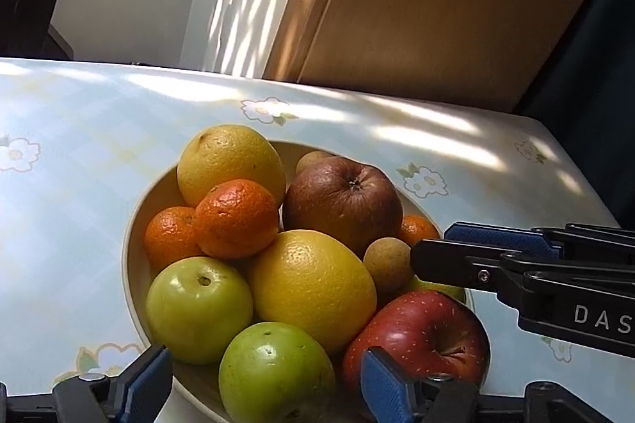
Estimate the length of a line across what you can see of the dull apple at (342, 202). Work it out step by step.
Real size ≈ 6.4 cm
Opposite edges: (290, 183), (401, 225)
Size in pixels = √((401 - 290)² + (225 - 183)²) = 119 px
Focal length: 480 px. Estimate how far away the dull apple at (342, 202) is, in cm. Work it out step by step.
Depth = focal length · real size / size in pixels = 480 · 6.4 / 119 = 25.8 cm
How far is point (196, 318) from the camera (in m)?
0.193
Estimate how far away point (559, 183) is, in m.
0.450
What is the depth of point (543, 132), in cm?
52.5
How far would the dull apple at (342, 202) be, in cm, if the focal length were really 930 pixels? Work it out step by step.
Depth = focal length · real size / size in pixels = 930 · 6.4 / 119 = 50.0 cm
